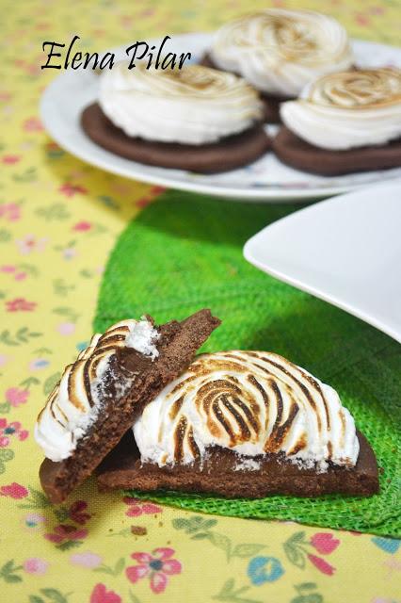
So how long's the chocolate cookie @ column 236, row 475 (inches)? Number only.
Answer: 3.1
How far is the halved cookie @ column 245, row 433 located from the chocolate cookie @ column 236, row 475 (inches)? Number only.
Answer: 0.5
